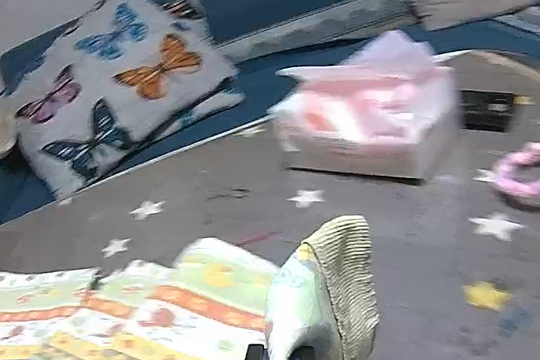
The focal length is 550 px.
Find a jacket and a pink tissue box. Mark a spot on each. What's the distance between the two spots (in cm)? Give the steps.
Jacket: pixel (100, 329), depth ≈ 33.5 cm
Pink tissue box: pixel (367, 129), depth ≈ 38.3 cm
Difference in the image plane ≈ 22.1 cm
Depth difference = 38.3 - 33.5 = 4.8 cm
Total distance = sqrt(difference in the image plane^2 + depth difference^2) = sqrt(22.1^2 + 4.8^2) = 22.6 cm
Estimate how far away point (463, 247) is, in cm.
31.6
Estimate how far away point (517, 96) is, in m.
0.417
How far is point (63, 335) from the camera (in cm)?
34.6
